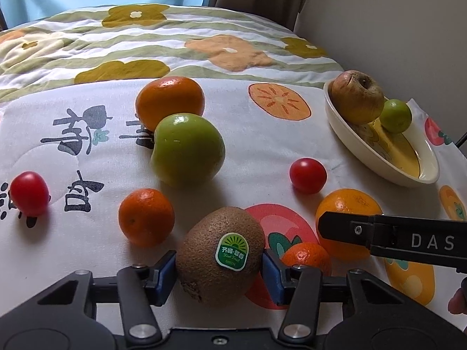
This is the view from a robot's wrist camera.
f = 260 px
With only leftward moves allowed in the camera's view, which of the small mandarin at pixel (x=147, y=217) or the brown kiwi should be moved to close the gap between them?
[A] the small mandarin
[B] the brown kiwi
[B] the brown kiwi
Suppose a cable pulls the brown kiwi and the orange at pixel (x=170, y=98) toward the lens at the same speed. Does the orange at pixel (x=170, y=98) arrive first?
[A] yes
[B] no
[B] no
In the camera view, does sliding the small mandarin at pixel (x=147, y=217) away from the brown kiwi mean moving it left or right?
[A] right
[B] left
[B] left
